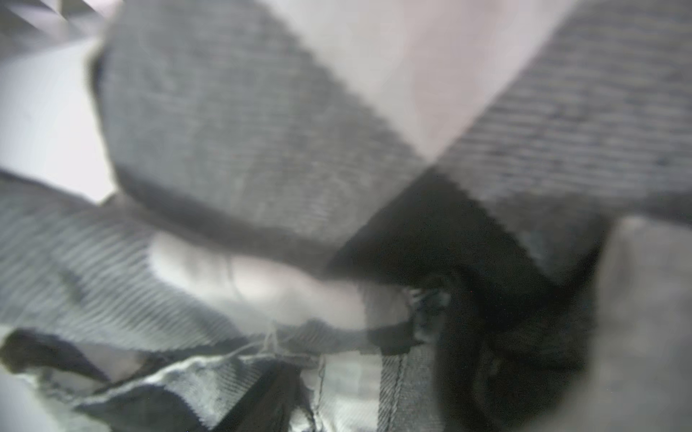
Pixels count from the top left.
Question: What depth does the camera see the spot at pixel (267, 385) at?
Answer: 7.3 centimetres

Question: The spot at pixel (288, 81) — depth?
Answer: 4.6 centimetres

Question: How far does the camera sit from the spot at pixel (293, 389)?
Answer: 8.1 centimetres

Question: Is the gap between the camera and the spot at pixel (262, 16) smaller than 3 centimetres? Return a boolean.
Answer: false

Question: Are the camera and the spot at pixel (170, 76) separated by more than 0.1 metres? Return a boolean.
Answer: false

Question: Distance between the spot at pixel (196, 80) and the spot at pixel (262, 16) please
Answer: 1.7 centimetres

